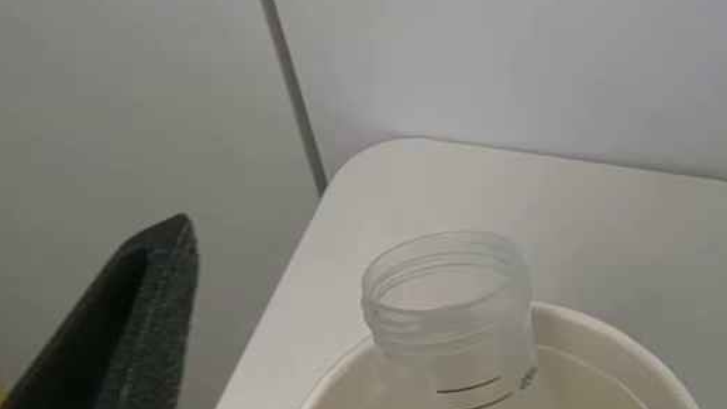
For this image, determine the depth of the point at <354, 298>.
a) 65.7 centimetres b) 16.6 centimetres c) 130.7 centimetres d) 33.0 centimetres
d
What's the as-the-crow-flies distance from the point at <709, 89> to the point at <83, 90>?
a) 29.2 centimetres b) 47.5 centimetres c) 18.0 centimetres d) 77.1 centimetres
a
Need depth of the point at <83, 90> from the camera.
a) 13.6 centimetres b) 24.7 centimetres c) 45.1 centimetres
c
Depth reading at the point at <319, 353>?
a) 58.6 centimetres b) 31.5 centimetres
b
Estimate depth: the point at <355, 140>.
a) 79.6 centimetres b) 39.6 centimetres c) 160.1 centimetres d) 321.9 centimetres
b
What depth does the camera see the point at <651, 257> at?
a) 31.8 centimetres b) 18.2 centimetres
a
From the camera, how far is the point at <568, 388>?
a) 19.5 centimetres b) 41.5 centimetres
a
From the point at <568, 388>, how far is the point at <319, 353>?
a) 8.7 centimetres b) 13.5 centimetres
b
